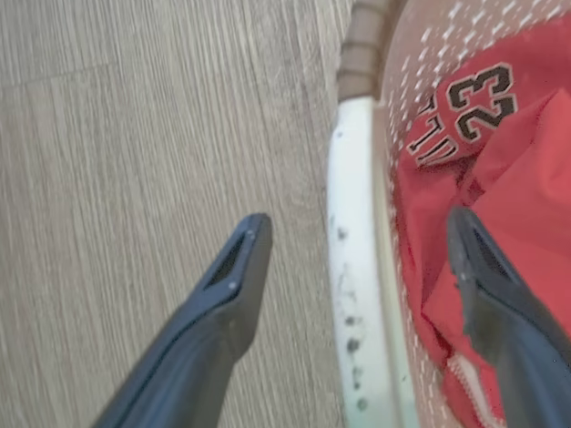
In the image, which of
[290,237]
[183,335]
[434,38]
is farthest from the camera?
[290,237]

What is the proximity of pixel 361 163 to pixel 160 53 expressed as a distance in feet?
0.688

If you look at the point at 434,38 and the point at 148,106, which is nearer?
the point at 434,38

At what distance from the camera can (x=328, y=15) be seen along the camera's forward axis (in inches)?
9.96

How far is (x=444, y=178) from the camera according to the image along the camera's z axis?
0.205 meters

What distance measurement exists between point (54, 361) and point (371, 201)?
0.815 feet

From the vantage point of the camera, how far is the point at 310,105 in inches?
10.00

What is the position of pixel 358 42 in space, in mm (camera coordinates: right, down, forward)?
(17, -42, 105)

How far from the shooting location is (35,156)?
285mm

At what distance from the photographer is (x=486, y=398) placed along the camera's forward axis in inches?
7.39

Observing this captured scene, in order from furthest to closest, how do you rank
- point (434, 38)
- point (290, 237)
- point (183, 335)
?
1. point (290, 237)
2. point (434, 38)
3. point (183, 335)

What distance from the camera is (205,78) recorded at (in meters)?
0.266

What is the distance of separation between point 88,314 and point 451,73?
0.771 ft

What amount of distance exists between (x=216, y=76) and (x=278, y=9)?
5.4 centimetres

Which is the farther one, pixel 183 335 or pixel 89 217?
pixel 89 217

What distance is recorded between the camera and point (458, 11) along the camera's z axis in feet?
0.471

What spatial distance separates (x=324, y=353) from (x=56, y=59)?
0.765 feet

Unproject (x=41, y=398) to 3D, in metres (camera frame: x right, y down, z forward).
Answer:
(-0.134, 0.102, 0.284)

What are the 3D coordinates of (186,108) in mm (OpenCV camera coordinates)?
(-57, -62, 268)

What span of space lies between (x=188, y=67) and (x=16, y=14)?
4.52 inches

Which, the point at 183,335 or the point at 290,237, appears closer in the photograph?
the point at 183,335

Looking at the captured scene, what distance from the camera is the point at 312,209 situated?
0.253 metres

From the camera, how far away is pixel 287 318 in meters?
0.256
